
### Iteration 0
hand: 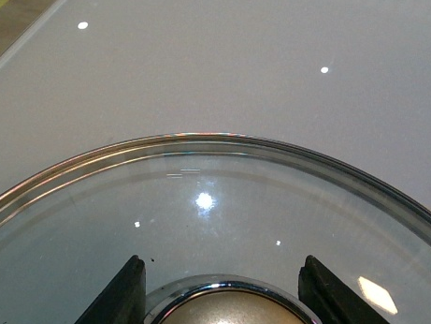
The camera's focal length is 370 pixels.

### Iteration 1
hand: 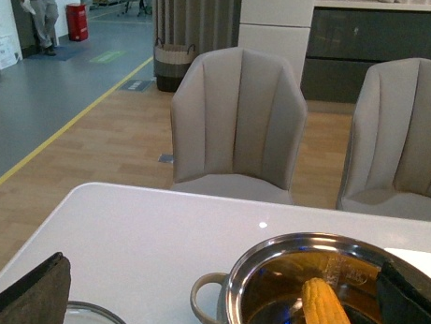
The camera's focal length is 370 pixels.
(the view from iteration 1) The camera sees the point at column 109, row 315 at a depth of 49.0 cm.
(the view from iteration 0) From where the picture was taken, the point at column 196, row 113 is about 22.0 cm away.
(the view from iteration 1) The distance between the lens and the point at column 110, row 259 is 62.0 cm.
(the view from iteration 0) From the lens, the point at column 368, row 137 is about 21.8 cm away.
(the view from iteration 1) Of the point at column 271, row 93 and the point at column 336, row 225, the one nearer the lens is the point at column 336, row 225.
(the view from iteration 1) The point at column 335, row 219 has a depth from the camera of 76.0 cm.
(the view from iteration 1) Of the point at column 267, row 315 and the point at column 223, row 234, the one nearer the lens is the point at column 267, row 315.
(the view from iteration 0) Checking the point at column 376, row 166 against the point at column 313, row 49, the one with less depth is the point at column 376, row 166.
